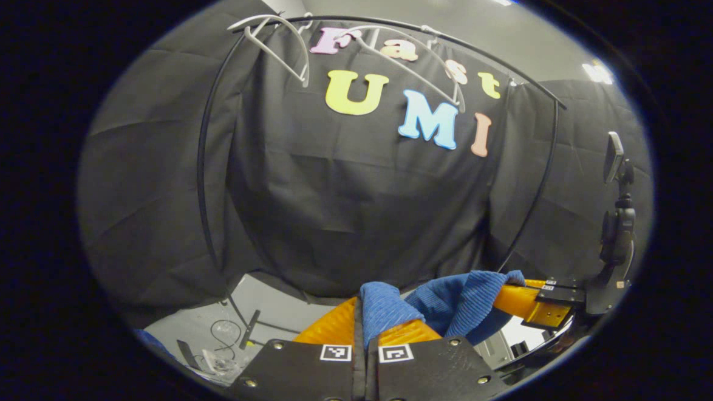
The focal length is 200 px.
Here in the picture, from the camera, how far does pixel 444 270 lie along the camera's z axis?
99.6cm

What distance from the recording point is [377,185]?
76.8 centimetres

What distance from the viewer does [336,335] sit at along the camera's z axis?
0.080 meters

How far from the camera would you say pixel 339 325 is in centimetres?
9.1
